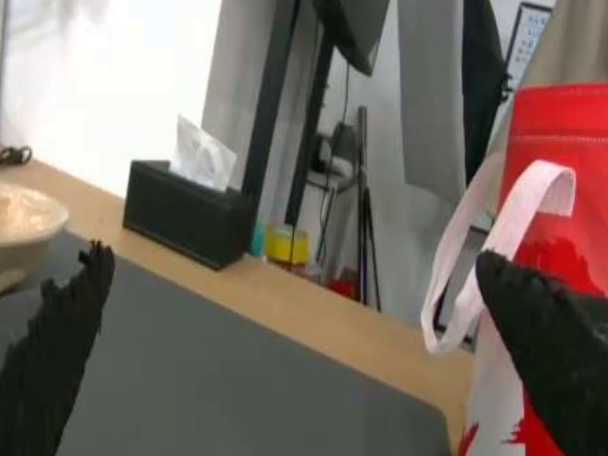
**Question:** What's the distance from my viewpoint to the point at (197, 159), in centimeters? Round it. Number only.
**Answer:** 79

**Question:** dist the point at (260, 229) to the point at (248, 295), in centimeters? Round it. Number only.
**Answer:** 47

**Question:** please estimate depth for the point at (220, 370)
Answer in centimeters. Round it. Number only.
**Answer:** 49

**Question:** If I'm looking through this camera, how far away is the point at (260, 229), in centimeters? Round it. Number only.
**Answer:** 117

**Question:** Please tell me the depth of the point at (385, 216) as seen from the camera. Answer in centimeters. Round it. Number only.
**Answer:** 321

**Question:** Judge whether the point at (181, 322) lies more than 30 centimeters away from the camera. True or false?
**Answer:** True

